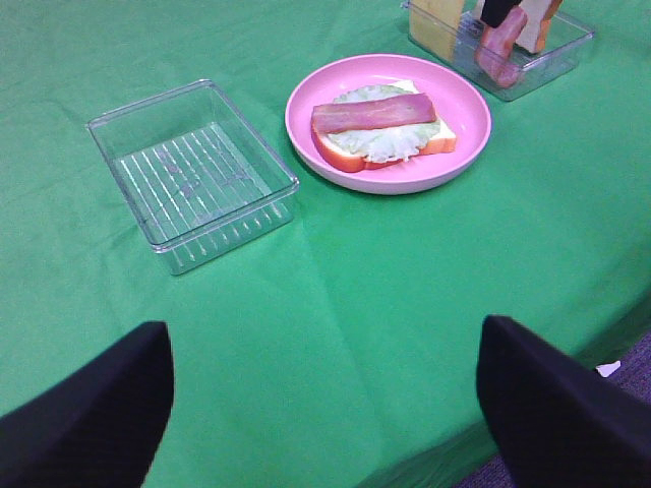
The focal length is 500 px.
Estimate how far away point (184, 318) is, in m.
0.402
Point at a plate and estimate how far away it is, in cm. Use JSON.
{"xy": [460, 104], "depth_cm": 54.9}
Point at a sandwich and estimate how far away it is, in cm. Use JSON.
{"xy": [376, 126], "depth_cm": 50.7}
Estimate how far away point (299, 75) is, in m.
0.620
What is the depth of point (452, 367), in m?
0.374
